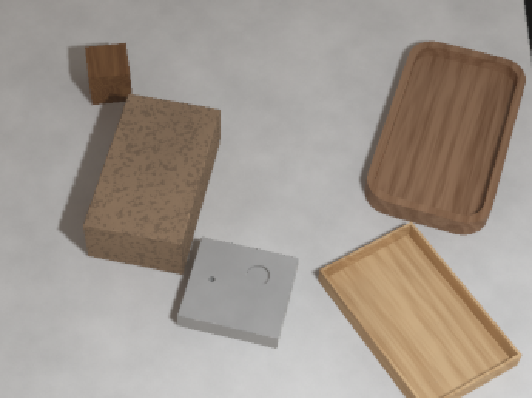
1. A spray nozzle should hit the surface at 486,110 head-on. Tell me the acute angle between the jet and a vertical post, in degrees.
0 degrees
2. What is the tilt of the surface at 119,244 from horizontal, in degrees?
90 degrees
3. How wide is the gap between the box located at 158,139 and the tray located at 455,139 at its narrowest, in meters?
0.124 m
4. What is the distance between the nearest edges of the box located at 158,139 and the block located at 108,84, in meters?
0.029 m
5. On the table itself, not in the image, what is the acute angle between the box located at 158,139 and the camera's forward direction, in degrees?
8 degrees
